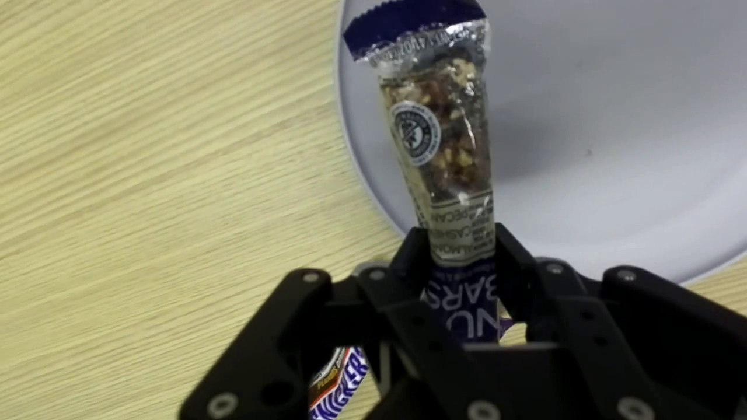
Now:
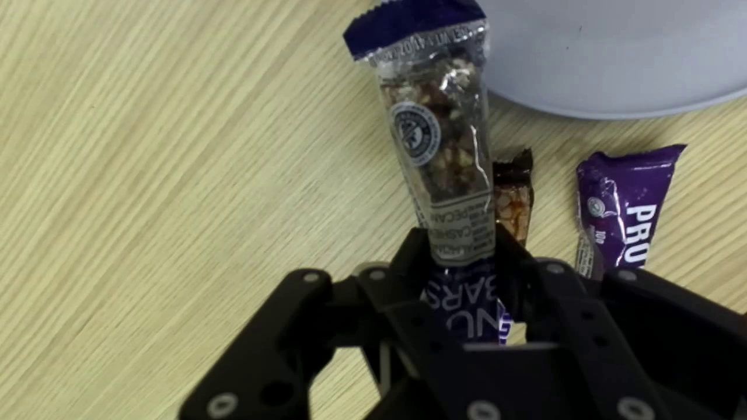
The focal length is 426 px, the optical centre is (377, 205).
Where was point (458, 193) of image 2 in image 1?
moved
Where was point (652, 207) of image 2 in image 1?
hidden
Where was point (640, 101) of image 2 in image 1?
hidden
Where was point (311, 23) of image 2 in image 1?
[292, 122]
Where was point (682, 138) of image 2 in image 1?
hidden
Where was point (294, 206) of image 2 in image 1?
[222, 243]
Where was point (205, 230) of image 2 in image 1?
[139, 231]
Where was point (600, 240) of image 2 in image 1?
hidden
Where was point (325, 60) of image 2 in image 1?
[292, 152]
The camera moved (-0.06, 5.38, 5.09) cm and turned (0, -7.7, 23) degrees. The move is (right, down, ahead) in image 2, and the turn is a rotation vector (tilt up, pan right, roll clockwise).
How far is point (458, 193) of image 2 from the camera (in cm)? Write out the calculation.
Same point in image 1: it moved, so can't triangulate
Estimated depth ≈ 14.0 cm
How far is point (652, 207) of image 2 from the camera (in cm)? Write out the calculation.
Same point in image 1: hidden, so can't triangulate
Estimated depth ≈ 19.6 cm
